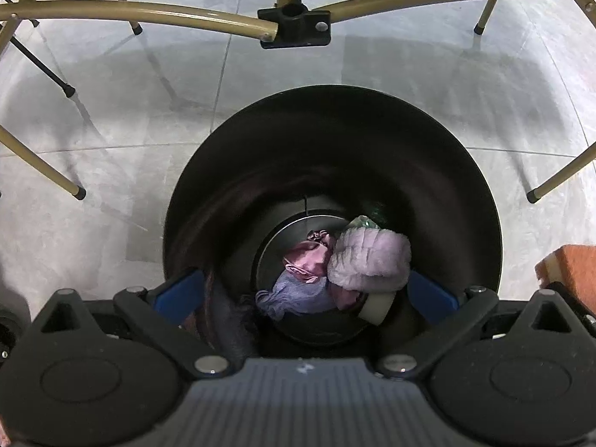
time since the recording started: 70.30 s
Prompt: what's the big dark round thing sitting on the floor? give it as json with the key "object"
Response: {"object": "bin"}

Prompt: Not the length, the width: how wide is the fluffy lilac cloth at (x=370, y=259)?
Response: approx. 87 mm

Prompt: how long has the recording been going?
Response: it's been going for 70.30 s.

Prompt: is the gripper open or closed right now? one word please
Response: open

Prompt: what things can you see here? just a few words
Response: black bin, cloths, metal legs, tiled floor

